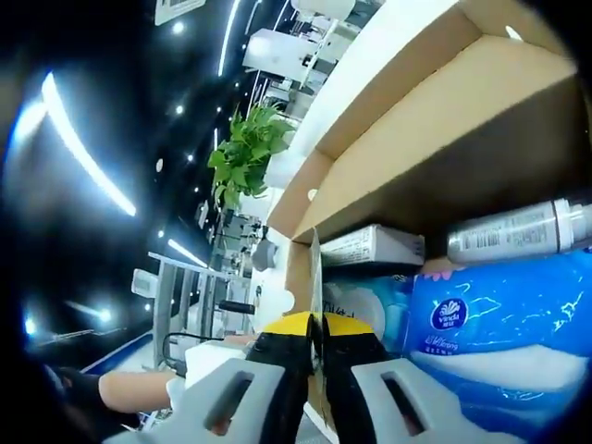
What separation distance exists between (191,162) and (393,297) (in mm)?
4596

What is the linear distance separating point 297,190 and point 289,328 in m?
0.203

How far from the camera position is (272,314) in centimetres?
62.0

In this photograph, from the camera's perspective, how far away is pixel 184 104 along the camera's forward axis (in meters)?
2.466

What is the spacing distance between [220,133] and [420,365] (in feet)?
18.852

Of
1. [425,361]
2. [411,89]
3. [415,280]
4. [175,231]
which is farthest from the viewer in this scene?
[175,231]

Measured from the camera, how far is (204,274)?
2054 mm

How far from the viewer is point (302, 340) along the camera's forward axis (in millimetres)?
80

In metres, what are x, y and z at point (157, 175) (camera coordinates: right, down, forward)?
(-2.653, -0.881, 2.501)

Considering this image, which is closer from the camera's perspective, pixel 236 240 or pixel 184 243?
pixel 184 243

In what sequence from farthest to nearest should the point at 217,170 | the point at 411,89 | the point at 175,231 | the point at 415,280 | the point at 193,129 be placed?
the point at 175,231
the point at 193,129
the point at 217,170
the point at 411,89
the point at 415,280

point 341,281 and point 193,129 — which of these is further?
point 193,129

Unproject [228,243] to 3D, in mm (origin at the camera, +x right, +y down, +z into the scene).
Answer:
(-2498, 525, 5459)

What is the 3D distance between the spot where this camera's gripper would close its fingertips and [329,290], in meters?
0.049

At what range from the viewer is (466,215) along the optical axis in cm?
9.8

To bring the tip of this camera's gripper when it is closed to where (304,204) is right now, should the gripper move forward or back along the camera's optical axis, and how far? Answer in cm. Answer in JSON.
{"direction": "forward", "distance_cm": 13.2}

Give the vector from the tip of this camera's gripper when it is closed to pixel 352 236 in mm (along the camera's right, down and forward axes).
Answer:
(21, -47, 22)

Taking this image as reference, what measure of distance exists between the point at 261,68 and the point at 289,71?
0.770 meters

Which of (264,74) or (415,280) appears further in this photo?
(264,74)

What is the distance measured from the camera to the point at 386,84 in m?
0.162

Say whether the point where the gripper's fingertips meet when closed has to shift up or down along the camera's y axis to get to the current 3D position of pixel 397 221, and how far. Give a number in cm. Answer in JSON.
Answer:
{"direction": "up", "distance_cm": 5.9}

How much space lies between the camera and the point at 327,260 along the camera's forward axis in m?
0.177

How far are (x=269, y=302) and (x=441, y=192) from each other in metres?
0.720

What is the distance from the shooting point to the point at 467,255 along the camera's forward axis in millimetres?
88

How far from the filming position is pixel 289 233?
24.1 cm

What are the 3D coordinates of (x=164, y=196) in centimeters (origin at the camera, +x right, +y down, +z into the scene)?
(-278.7, -56.3, 288.5)

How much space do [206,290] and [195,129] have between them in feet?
10.780
